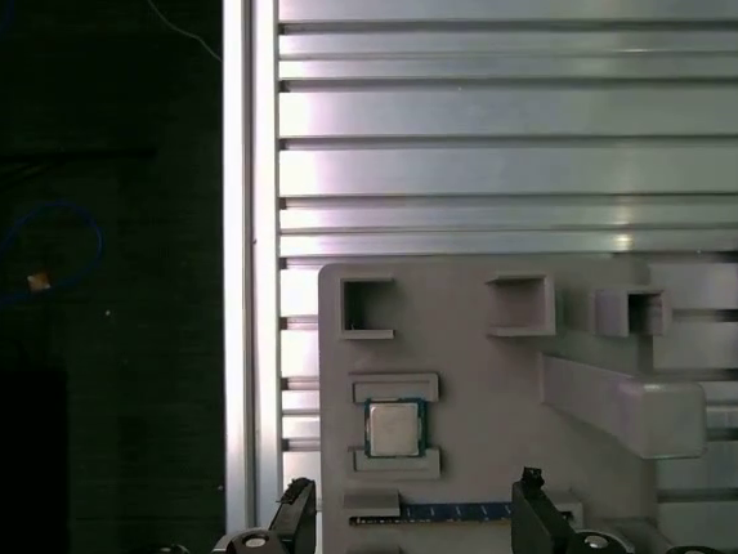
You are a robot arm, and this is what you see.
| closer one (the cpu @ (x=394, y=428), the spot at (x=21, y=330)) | the cpu @ (x=394, y=428) |
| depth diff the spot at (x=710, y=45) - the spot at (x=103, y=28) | -90.5 centimetres |
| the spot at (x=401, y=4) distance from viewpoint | 35.3 centimetres |
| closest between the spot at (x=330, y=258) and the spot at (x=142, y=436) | the spot at (x=330, y=258) |
